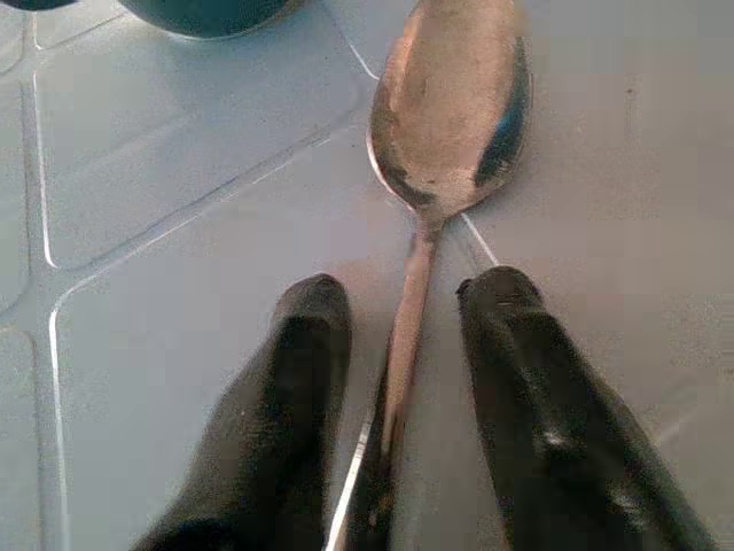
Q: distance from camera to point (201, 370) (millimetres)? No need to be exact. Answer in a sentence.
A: The camera is 105mm from point (201, 370).
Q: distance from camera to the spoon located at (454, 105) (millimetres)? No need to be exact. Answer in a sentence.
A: The camera is 110mm from the spoon located at (454, 105).
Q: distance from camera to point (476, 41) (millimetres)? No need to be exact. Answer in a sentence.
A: The camera is 111mm from point (476, 41).
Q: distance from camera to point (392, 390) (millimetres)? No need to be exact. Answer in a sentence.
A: The camera is 92mm from point (392, 390).
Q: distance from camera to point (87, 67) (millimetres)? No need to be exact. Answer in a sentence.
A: The camera is 163mm from point (87, 67).
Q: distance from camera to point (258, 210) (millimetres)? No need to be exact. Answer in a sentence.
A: The camera is 122mm from point (258, 210).
